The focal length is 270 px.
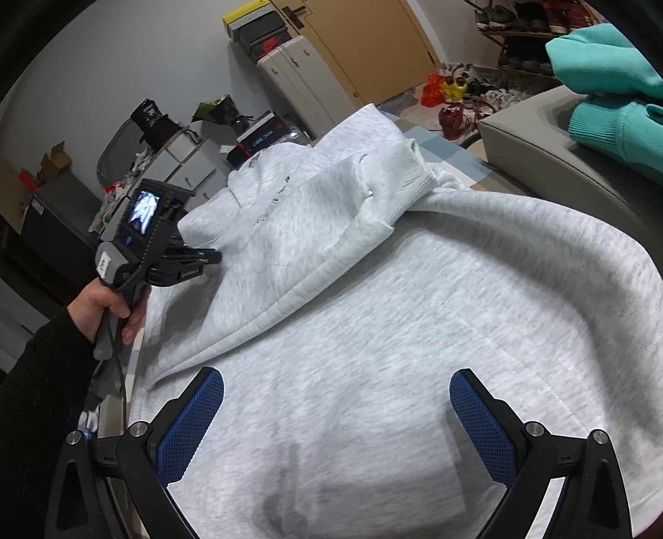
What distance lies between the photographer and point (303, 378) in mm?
184

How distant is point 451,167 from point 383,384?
0.227 metres

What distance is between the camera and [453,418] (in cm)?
10.9

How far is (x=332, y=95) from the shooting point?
120.2cm

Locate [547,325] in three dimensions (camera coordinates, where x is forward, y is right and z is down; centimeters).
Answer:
(10.9, 11.5, 2.7)

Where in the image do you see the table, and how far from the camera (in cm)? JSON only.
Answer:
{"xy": [444, 145], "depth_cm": 28.6}

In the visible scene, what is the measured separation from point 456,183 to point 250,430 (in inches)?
10.29

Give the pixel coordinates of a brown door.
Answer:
(365, 32)

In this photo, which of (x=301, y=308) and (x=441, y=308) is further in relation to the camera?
(x=301, y=308)

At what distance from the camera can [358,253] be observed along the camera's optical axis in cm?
20.4

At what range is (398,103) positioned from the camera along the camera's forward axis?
5.153 ft

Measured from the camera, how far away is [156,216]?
8.09 inches

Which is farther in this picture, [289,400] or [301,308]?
[301,308]

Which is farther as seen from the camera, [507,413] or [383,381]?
[383,381]

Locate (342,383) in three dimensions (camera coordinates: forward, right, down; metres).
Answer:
(0.162, 0.007, 0.072)

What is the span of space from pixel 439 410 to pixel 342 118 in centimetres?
146.9

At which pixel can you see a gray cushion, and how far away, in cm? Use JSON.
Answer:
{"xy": [550, 152], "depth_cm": 13.3}

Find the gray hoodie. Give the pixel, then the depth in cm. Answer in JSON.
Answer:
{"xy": [374, 337], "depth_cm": 17.4}

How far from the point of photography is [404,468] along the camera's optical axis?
104mm

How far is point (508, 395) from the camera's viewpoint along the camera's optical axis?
0.321ft

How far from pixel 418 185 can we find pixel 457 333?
4.53 inches
